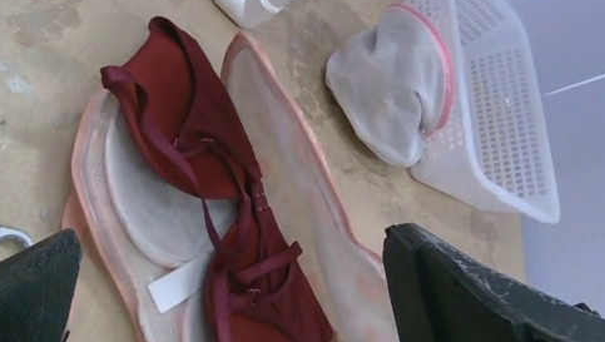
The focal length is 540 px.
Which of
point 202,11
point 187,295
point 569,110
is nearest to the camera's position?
point 187,295

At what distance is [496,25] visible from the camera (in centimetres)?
87.4

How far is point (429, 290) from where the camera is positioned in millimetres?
128

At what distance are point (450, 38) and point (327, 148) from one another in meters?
0.22

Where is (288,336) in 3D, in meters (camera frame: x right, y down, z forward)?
(-0.011, 0.128, 0.424)

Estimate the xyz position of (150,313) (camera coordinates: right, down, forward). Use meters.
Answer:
(-0.104, 0.098, 0.367)

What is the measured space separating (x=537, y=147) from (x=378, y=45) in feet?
1.25

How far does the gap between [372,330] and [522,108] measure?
0.55 m

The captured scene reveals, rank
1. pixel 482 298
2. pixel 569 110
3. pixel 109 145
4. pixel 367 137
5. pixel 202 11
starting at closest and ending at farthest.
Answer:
pixel 482 298
pixel 109 145
pixel 202 11
pixel 367 137
pixel 569 110

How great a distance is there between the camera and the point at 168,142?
37.6cm

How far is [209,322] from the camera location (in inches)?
15.31

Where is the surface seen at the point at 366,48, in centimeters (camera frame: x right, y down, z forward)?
(6.7, -13.1, 57.2)

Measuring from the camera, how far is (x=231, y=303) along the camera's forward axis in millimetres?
406

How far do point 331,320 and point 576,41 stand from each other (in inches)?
28.48

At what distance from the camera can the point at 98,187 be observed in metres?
0.34

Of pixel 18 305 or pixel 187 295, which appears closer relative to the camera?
pixel 18 305

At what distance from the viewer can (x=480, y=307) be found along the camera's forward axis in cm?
10.0

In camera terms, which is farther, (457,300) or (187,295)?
(187,295)

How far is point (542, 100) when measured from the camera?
105.5 centimetres

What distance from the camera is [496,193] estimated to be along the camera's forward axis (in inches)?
24.99

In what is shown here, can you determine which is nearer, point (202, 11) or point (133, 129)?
point (133, 129)

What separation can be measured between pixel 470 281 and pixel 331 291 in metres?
0.34

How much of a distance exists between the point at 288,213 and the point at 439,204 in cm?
35.5
